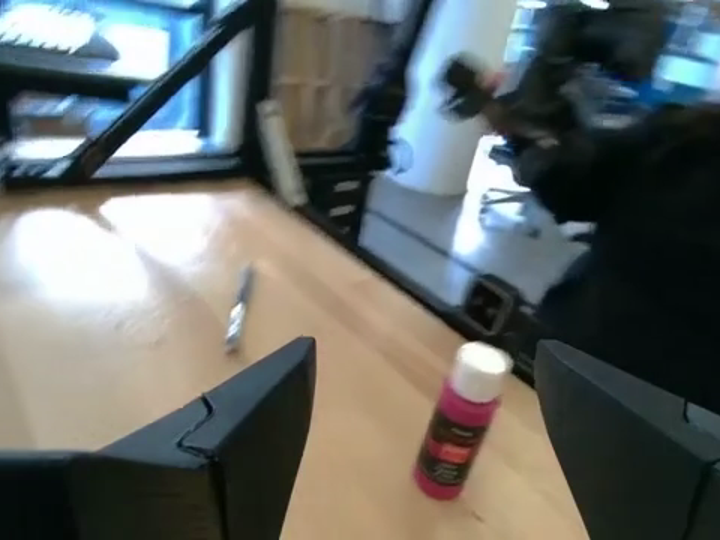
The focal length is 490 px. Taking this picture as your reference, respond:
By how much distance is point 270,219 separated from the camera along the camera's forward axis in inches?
24.07

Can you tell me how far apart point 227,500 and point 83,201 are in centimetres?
58.5

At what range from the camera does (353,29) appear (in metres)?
3.653

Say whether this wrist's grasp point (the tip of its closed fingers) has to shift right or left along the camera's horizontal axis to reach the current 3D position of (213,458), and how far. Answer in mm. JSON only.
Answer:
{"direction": "left", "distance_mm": 32}

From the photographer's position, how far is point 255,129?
0.683m

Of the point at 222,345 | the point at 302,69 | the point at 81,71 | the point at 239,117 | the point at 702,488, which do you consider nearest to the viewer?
the point at 702,488

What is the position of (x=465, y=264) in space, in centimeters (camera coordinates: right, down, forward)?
(57.4, -2.8, 260.9)

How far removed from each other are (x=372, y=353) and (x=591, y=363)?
328mm

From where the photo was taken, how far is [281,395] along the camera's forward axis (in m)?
0.082

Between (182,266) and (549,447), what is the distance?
0.360 meters

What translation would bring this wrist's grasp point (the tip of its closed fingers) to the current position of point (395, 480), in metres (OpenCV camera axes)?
(0.007, 0.111, 0.190)

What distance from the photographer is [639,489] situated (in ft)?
0.223

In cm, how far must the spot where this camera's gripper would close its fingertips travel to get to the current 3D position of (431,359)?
31.6

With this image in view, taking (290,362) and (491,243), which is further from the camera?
(491,243)

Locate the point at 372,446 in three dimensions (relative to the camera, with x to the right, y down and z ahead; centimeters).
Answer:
(0.9, 11.7, 32.0)

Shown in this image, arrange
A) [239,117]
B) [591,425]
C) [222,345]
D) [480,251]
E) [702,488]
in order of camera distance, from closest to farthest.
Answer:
1. [702,488]
2. [591,425]
3. [222,345]
4. [239,117]
5. [480,251]

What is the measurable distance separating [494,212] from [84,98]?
2978mm

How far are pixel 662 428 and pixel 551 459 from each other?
310 millimetres

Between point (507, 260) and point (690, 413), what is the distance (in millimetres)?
2827

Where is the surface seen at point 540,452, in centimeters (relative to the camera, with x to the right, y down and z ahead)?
(13.0, 13.1, 34.0)

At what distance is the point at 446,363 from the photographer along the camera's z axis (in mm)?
416

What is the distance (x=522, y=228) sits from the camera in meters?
3.287

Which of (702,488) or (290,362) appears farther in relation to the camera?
(290,362)

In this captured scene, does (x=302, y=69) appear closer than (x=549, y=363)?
No

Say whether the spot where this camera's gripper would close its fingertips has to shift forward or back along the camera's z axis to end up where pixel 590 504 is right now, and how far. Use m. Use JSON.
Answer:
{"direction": "back", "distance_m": 0.027}

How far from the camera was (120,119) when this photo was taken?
0.585 meters

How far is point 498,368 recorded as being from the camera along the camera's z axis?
0.252 m
